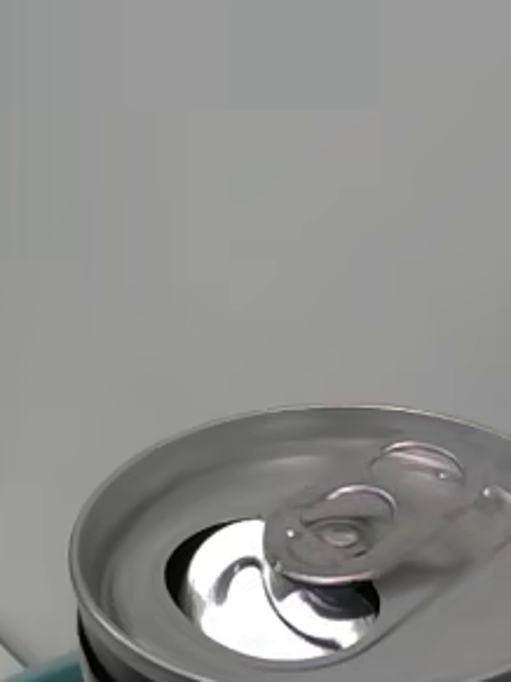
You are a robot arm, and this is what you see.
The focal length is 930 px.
How far apart are the surface at <153, 383> and the surface at <1, 366> in real space, point to point? -> About 14.1 cm.
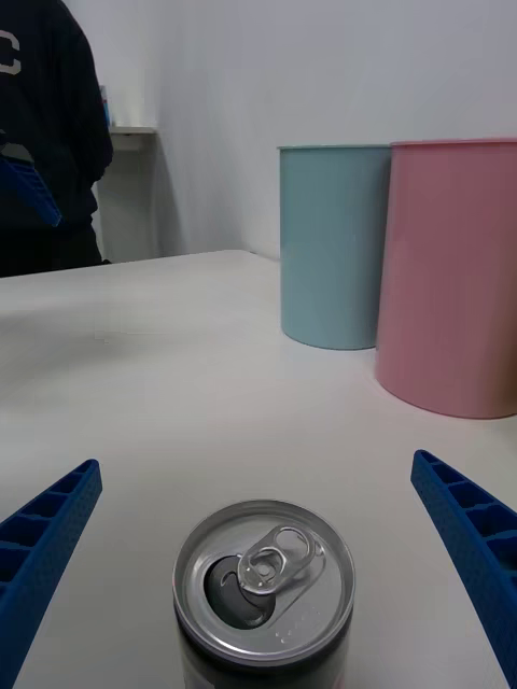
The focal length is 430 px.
How far apart are the surface at <181, 520> and the surface at <301, 15> in real space, point to point? -> About 80.0 cm.
